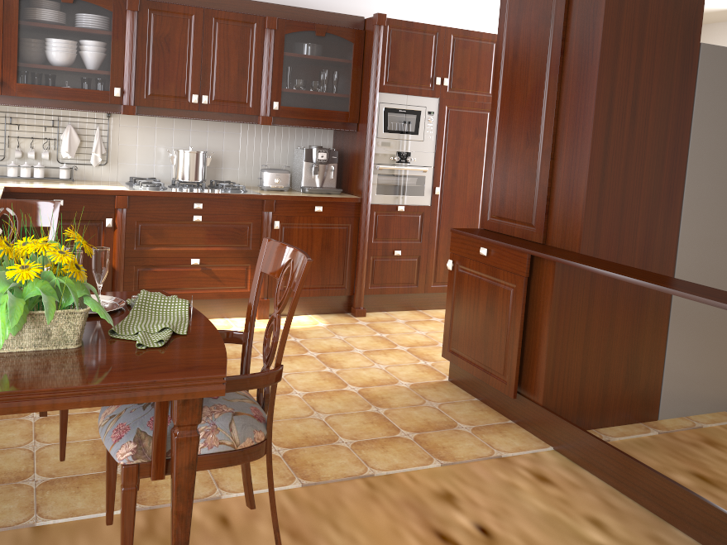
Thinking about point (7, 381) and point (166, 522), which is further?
point (166, 522)

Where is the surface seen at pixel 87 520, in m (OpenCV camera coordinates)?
(-0.85, 0.76, 2.34)

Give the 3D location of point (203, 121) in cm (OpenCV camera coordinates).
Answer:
(-110, -104, 498)

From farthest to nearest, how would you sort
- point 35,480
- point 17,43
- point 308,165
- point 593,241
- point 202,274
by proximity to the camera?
point 308,165 > point 202,274 > point 17,43 > point 593,241 > point 35,480

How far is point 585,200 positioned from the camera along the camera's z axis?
307cm

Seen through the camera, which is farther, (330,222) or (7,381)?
(330,222)

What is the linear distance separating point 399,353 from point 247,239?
124 cm

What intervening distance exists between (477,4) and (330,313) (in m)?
2.74

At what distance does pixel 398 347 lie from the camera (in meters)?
4.38

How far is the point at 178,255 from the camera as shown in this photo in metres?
4.51

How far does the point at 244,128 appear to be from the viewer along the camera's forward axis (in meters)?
5.10

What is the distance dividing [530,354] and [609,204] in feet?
2.41

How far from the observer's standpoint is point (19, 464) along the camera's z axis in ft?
8.67

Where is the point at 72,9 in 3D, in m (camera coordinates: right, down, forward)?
(-1.67, -1.51, 4.09)

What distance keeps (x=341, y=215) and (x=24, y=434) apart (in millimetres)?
2542

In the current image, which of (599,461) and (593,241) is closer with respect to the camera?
(599,461)

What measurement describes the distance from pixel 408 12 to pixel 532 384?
3.33 metres

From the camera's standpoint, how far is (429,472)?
282 cm

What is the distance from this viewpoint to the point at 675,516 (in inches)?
100.0

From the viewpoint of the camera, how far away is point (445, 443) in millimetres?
3070

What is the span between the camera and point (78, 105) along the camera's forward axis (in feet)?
13.9

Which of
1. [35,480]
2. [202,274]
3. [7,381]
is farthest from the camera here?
[202,274]

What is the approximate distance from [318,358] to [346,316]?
3.22ft
